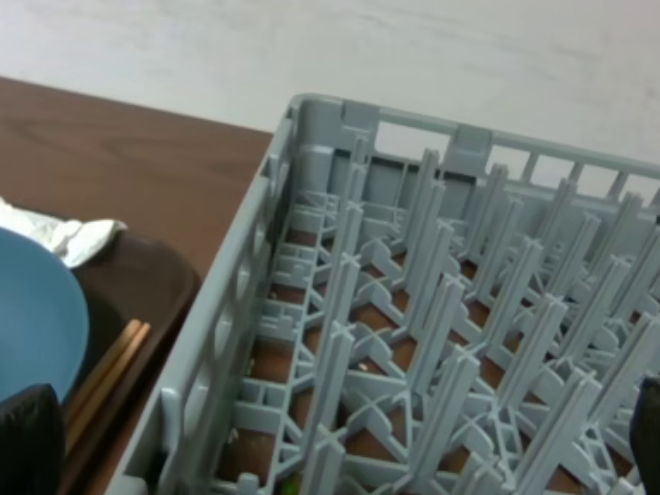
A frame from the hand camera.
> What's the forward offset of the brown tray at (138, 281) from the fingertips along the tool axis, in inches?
9.5
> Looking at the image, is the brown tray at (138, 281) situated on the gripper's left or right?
left
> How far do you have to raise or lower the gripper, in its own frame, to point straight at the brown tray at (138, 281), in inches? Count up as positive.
-4.4
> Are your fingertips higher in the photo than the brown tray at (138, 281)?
no
